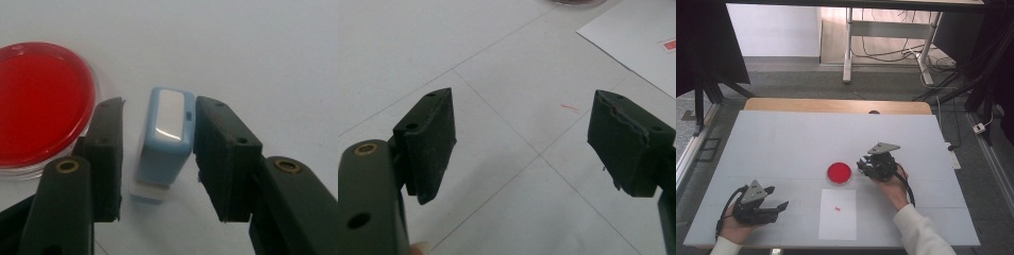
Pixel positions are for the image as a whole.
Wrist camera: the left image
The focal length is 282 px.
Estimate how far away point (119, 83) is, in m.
0.168
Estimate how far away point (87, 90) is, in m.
0.147
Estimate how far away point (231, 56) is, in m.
0.179
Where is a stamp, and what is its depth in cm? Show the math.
Location: (165, 145)
Edge pixels: (141, 140), (192, 151)
Size in pixels = sqrt((192 - 141)^2 + (151 - 140)^2) = 52 px
Physical size ≈ 1.6 cm
Distance from the camera = focal length * physical size / size in pixels = 282 * 1.6 / 52 = 8.7 cm
